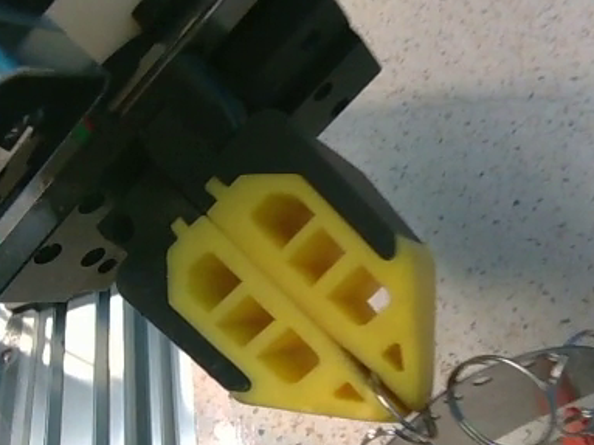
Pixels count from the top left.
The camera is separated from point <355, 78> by 171mm.
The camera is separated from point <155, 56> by 132mm.
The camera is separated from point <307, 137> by 123mm.
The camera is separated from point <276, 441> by 281mm.
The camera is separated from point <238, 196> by 125mm.
